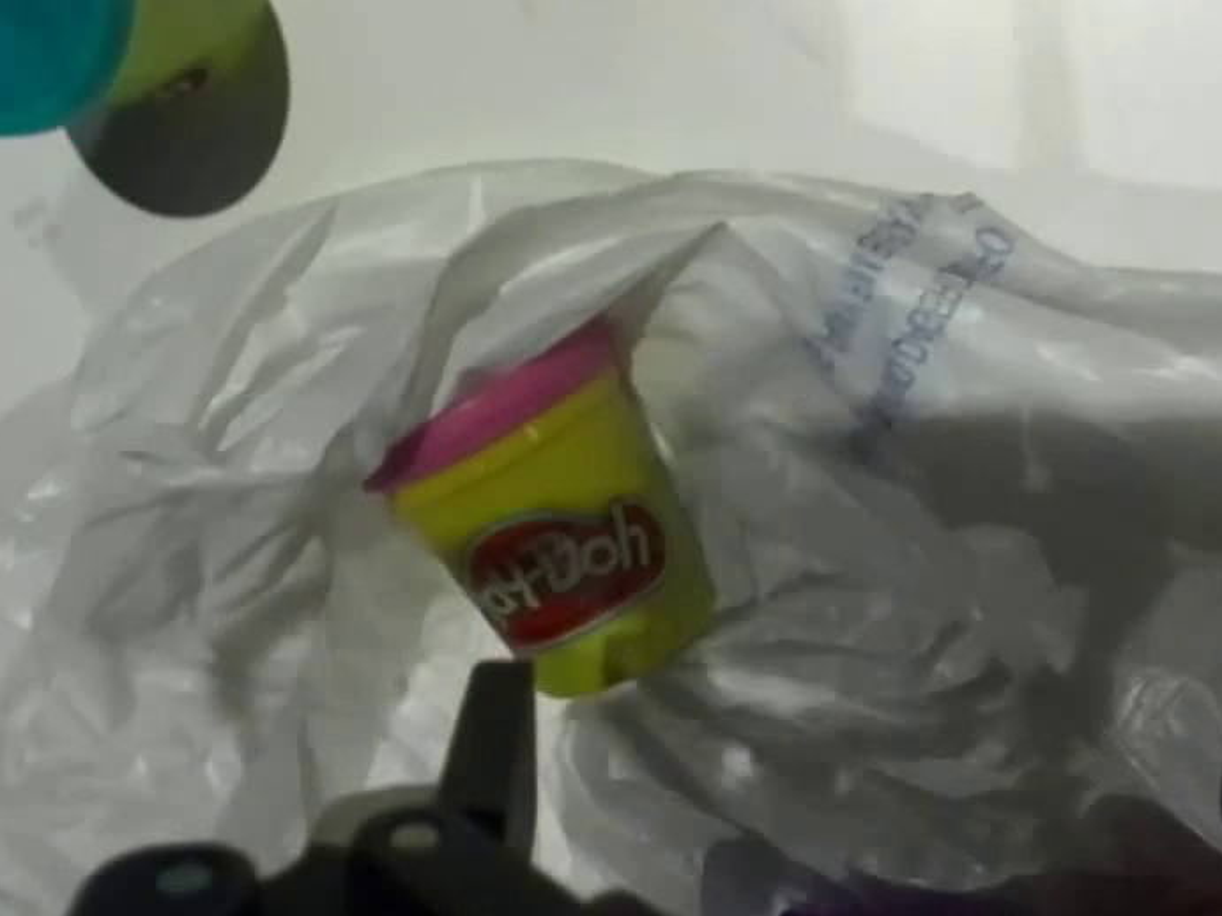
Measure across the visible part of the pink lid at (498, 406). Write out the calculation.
Actual span ≈ 4.6 cm
Edges: (367, 482), (614, 340)
Span in the image = √((614 - 367)² + (482 - 340)²) = 285 px
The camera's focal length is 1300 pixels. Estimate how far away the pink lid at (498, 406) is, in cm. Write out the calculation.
Depth = focal length × actual span / span in the image = 1300 × 4.6 / 285 = 21.0 cm
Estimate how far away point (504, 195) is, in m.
0.22
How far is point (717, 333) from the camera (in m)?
0.21
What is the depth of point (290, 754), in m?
0.24
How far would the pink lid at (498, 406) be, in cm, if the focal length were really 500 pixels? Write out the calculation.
Depth = focal length × actual span / span in the image = 500 × 4.6 / 285 = 8.1 cm
